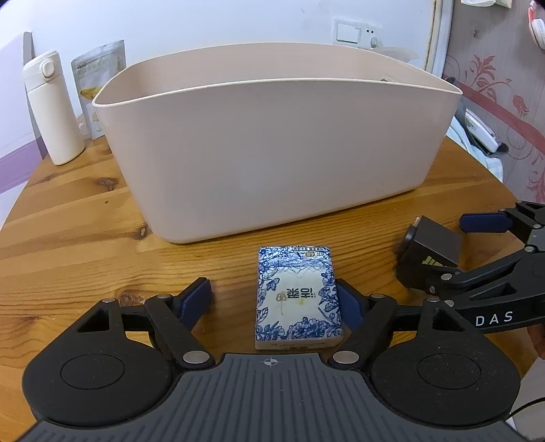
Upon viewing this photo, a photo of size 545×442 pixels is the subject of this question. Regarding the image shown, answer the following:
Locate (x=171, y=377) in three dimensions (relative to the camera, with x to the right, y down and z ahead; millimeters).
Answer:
(-25, 39, 51)

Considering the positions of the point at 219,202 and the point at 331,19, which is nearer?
the point at 219,202

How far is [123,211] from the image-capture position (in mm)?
218

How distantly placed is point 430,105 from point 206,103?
5.92 inches

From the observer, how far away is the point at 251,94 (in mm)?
106

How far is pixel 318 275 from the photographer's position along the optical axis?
14.0cm

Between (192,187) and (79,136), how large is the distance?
1.075 ft

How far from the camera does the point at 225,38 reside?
1.593ft

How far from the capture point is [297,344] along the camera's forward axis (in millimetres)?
120

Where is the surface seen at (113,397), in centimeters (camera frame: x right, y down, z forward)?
(-3.6, 4.0, 3.9)

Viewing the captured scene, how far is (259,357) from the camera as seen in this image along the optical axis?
0.06 metres

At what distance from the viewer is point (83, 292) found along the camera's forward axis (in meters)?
0.15

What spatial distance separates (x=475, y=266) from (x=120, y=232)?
322 millimetres

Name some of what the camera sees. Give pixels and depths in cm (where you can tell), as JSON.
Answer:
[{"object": "large beige plastic bin", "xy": [272, 146], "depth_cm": 13.3}, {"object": "foil pouch", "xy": [99, 85], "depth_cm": 29.8}, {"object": "wooden table", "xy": [68, 238], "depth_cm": 19.2}, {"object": "white flask", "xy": [51, 108]}, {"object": "block", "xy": [427, 253], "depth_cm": 15.3}, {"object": "blue-and-white floral tissue pack", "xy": [297, 296], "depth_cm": 13.2}]

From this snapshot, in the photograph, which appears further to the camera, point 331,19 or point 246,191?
point 331,19

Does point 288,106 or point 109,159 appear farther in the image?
point 109,159

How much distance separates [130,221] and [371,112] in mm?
213

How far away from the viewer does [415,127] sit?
15.4 cm
